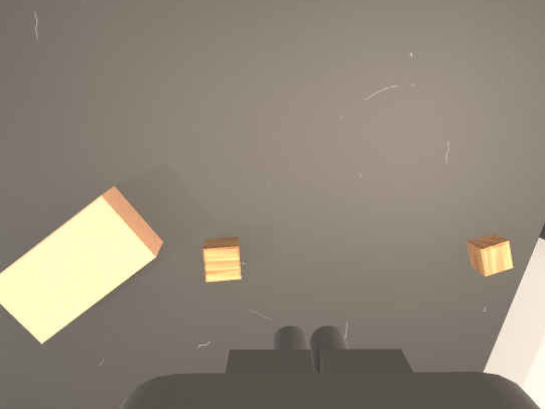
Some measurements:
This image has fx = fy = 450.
Relative to the camera, the cube near (222, 259) sits at a depth of 0.26 m.
The Euclidean distance from the block near (490, 254) to the cube near (222, 259) measures 0.16 m.
The z-distance from the camera to the block near (490, 254) is 0.28 m.
Along the camera's viewing axis, the box near (76, 265) is 0.24 m out.
Between point (34, 5) and point (463, 237), the one that comes first in depth is point (34, 5).
